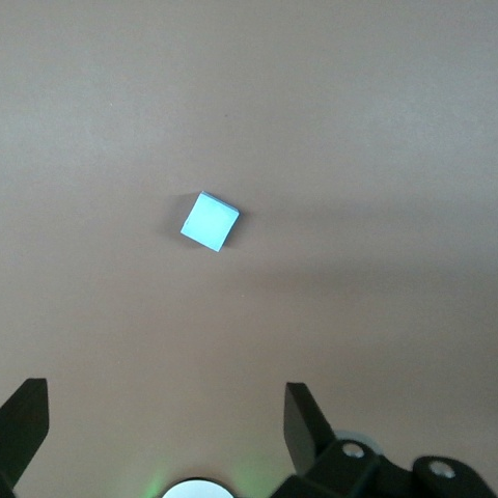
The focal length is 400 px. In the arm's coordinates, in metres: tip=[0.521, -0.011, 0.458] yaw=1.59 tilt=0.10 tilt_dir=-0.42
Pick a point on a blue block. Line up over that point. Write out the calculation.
Blue block: at (211, 220)
Where the gripper would land: (197, 240)
Offset right in the image ≈ 0.021 m
Offset up in the image ≈ 0.037 m
Image right, in the arm's axes = (cos(yaw), sin(yaw)) = (cos(1.59), sin(1.59)) = (-0.019, 1.000)
Image up, in the arm's axes = (-sin(yaw), cos(yaw)) = (-1.000, -0.019)
Move = offset right × image right + offset up × image up = 0.021 × (-0.019, 1.000) + 0.037 × (-1.000, -0.019) = (-0.037, 0.020) m
Goal = tip + move = (0.521, -0.011) + (-0.037, 0.020) = (0.484, 0.009) m
Distance to move = √((-0.037)² + 0.020²) = 0.042 m
Lined up to begin with (within 0.02 m)? 0.042 ≥ 0.02, so no
